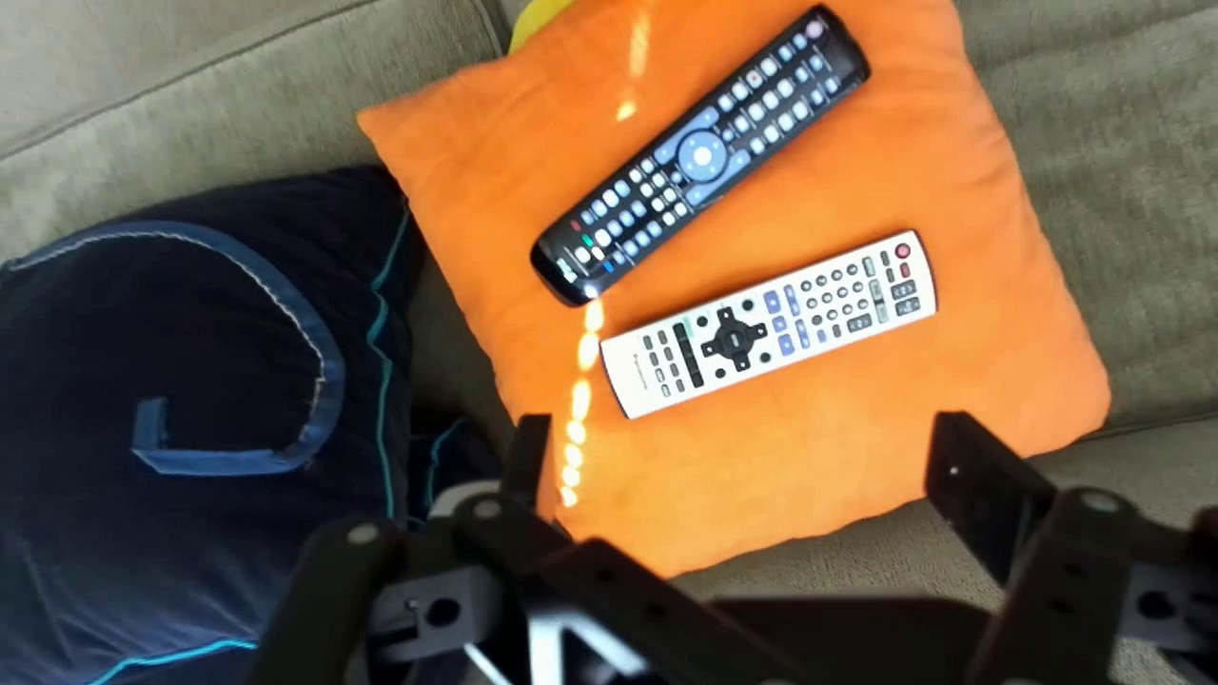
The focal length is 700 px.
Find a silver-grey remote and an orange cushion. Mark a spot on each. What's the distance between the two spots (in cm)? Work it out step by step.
Silver-grey remote: at (768, 323), depth ≈ 40.0 cm
Orange cushion: at (808, 466), depth ≈ 42.7 cm
Difference across the image ≈ 9.2 cm
Depth difference = 42.7 − 40.0 = 2.7 cm
Total distance = √(difference across the image² + depth difference²) = √(9.2² + 2.7²) = 9.6 cm
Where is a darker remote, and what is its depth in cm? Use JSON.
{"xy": [702, 153], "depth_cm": 37.8}
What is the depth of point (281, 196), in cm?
54.7
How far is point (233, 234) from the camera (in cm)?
50.3
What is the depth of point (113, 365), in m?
0.44
